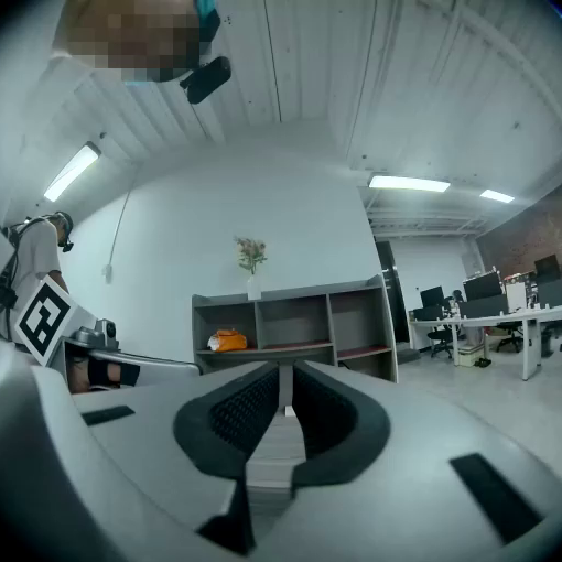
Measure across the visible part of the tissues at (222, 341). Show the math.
Physical span ≈ 16.7 cm
Opposite edges: (208, 341), (246, 341)
Span in the image = 246 - 208 = 38 px
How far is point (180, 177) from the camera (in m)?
1.10
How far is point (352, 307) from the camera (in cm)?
79.5
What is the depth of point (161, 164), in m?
1.19
